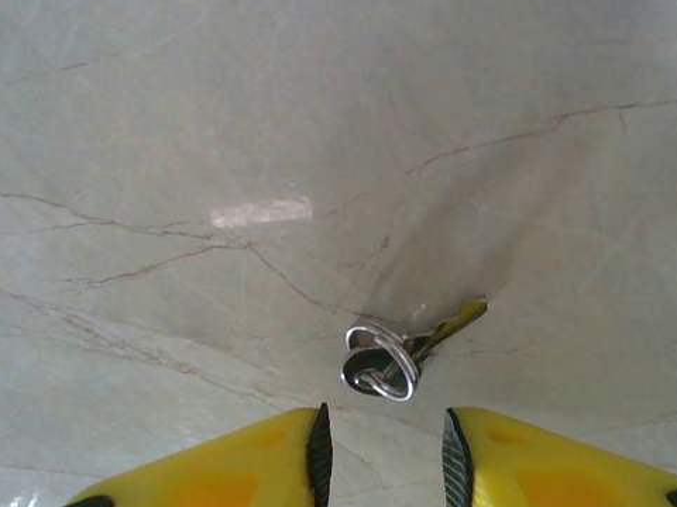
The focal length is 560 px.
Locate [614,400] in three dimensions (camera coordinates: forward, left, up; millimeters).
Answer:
(90, -46, -25)

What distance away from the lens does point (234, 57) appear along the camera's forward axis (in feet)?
0.25

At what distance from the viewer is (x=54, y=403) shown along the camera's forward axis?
0.14 m

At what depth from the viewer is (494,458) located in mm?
72

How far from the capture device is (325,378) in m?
0.11

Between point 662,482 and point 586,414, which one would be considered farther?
point 586,414

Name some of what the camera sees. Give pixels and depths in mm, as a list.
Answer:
- thin shiny key (449, 323): 90 mm

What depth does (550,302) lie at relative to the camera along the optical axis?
83mm

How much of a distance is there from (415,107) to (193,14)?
33 millimetres

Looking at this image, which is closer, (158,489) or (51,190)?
(158,489)

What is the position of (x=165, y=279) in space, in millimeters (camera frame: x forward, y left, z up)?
(104, 31, -5)

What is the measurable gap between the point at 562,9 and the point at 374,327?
5.7 centimetres

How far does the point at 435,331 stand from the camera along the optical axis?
0.09 m

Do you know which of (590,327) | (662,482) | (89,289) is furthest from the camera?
(89,289)

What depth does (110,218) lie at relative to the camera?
100mm

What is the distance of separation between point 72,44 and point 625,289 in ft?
0.29

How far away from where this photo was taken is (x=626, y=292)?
7.9 centimetres

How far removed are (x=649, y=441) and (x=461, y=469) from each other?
42 millimetres
